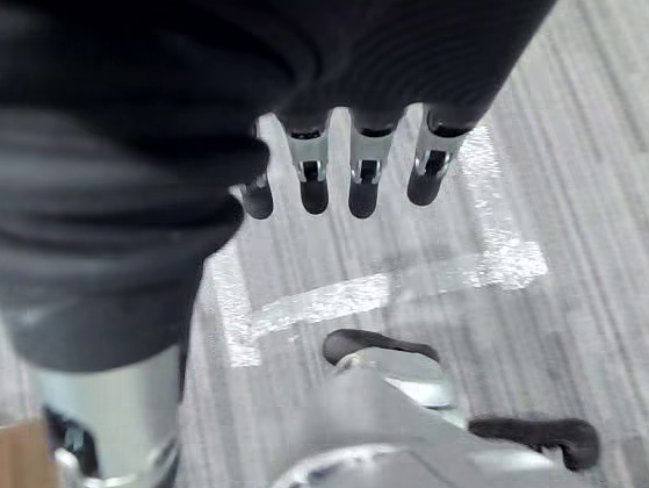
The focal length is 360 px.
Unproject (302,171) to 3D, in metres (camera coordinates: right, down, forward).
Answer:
(-0.011, -0.034, 0.175)

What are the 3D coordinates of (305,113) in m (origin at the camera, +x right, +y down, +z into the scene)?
(-0.005, -0.035, 0.101)

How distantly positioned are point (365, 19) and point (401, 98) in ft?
0.101

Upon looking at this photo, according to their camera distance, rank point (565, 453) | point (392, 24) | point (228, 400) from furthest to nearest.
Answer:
point (228, 400)
point (565, 453)
point (392, 24)

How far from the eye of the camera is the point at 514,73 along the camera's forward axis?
61.8cm

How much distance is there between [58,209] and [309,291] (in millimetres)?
606

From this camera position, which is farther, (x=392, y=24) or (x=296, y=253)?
(x=296, y=253)

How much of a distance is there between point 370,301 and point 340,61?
0.574 metres

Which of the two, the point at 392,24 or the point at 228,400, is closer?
the point at 392,24

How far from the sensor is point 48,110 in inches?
1.71

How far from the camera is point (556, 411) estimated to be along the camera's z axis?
567 mm

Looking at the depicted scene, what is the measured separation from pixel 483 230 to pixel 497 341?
17.5cm

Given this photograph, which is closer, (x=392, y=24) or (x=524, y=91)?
(x=392, y=24)

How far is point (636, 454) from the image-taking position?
54.3cm

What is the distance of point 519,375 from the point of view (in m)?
0.579

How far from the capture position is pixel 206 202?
0.203 ft

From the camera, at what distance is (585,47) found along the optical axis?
602mm

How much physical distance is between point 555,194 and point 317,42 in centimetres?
63.8

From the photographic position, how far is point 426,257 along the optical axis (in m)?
0.616

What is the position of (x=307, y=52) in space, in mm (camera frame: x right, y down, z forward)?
(-3, -32, 64)

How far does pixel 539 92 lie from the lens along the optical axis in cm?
60.8

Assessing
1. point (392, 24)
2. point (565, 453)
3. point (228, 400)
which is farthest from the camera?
point (228, 400)

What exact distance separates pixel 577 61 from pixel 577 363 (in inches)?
18.32
